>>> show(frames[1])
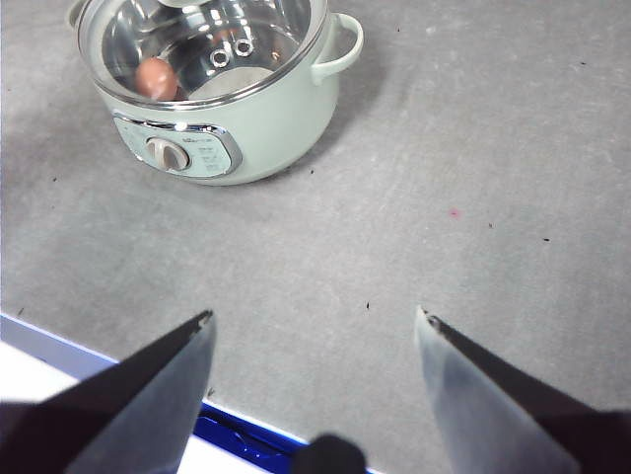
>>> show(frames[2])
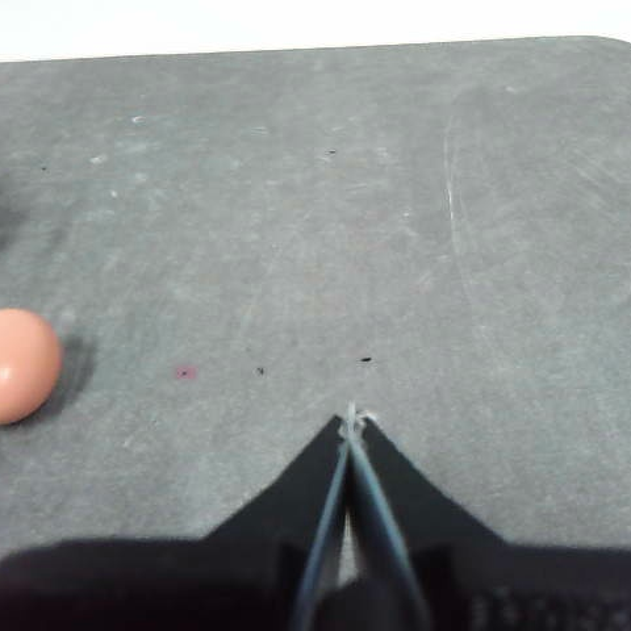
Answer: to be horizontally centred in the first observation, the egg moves right.
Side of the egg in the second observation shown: left.
